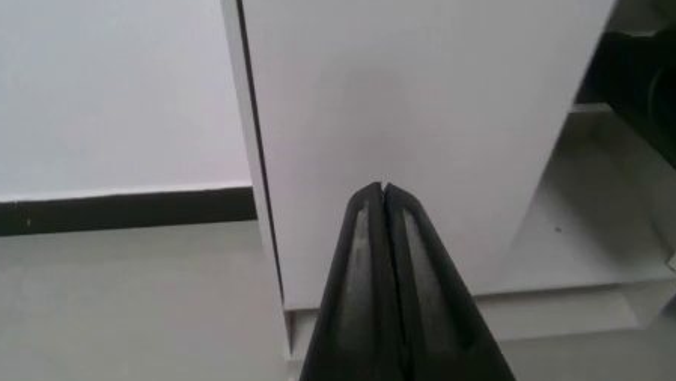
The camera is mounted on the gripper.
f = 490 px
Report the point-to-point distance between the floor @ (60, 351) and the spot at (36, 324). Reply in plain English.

The distance of the floor @ (60, 351) from the spot at (36, 324) is about 0.050 meters.

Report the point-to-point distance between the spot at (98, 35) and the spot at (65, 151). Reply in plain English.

The distance of the spot at (98, 35) from the spot at (65, 151) is about 0.155 meters.

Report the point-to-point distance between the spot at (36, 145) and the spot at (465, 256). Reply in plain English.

The distance of the spot at (36, 145) from the spot at (465, 256) is about 0.480 meters.

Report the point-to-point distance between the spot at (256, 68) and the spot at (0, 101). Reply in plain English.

The distance of the spot at (256, 68) from the spot at (0, 101) is about 0.391 meters.

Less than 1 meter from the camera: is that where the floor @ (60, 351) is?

Yes.

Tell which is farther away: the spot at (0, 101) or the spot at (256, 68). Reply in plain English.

Of the pair the spot at (0, 101) and the spot at (256, 68), the one farther out is the spot at (0, 101).

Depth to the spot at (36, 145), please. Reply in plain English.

In this image, the depth of the spot at (36, 145) is roughly 0.552 meters.

